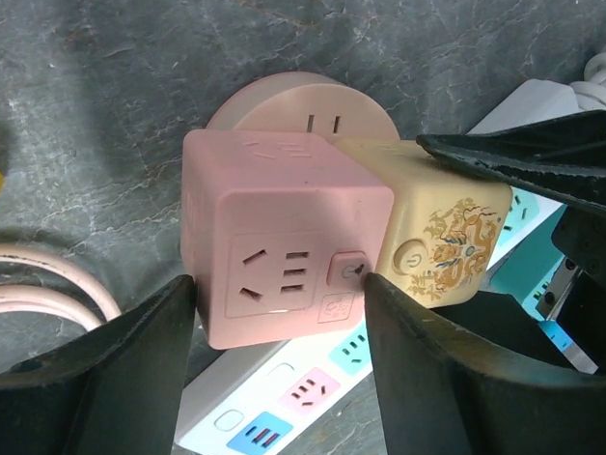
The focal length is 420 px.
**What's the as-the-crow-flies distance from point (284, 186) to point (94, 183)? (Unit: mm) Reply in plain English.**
distance from point (284, 186) to point (94, 183) is roughly 107 mm

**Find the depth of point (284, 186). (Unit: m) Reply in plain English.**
Along the camera's viewing axis, point (284, 186) is 0.119 m out.

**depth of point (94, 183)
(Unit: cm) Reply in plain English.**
The estimated depth of point (94, 183) from the camera is 18.1 cm.

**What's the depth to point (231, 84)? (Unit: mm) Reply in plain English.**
Looking through the camera, point (231, 84) is about 186 mm away.

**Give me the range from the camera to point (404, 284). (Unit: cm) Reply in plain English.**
The depth of point (404, 284) is 15.8 cm.

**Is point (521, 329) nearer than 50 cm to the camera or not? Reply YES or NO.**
YES

